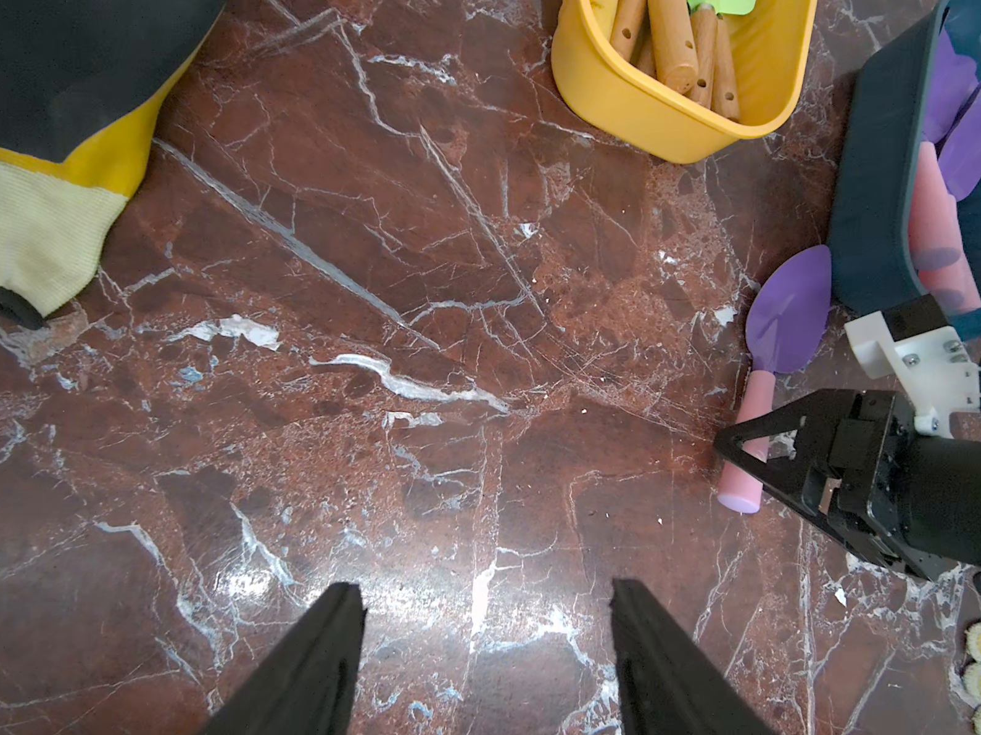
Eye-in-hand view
> Work out how far the black-and-yellow glove near column 22, row 160 is from the camera's viewpoint. [centimeters]
20.3
> Does the end effector need a leftward or rightward shift to align with the black-and-yellow glove near column 22, row 160?
left
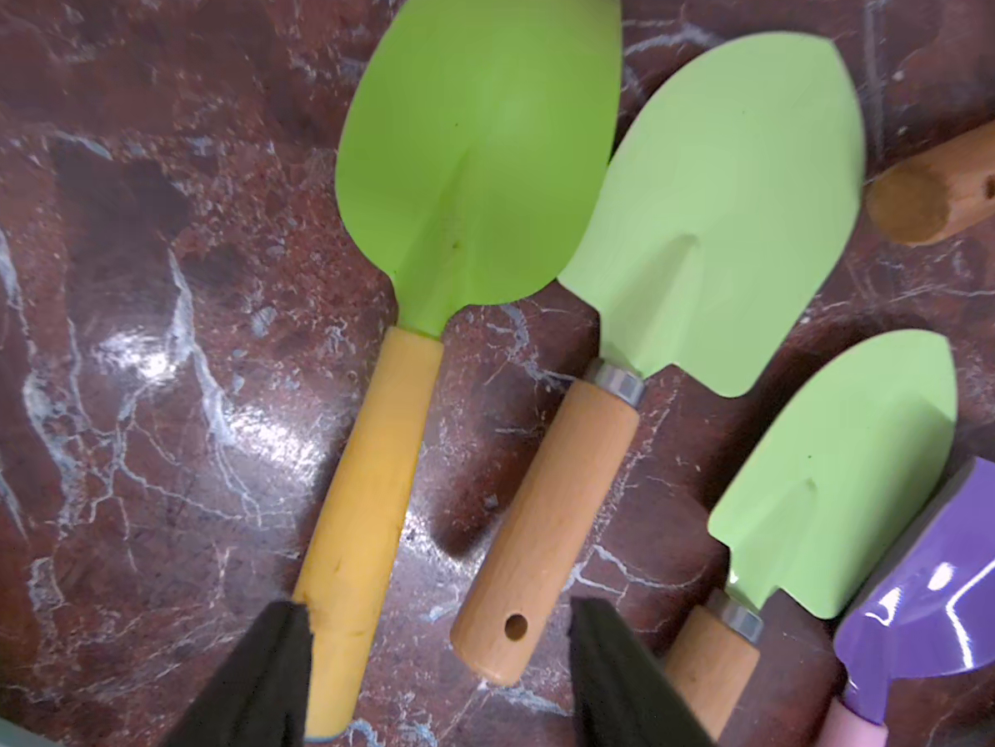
> Work out how far the wooden-handled green shovel near column 722, row 213 is from the camera's viewpoint. [centimeters]
17.0
> Does the end effector need a leftward or rightward shift to align with the wooden-handled green shovel near column 722, row 213?
right
